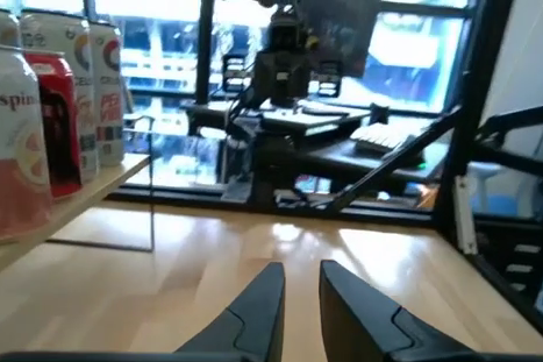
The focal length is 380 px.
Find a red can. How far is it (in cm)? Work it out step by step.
Location: (50, 66)
Edges: (46, 52), (74, 192)
Apparent size = √((74 − 46)² + (192 − 52)²) = 143 px
Actual size ≈ 11.3 cm
Distance = focal length × actual size ÷ apparent size = 380 × 11.3 ÷ 143 = 30.0 cm
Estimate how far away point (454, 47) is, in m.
3.030
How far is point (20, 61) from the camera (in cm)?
23.1
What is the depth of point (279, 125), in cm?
76.2
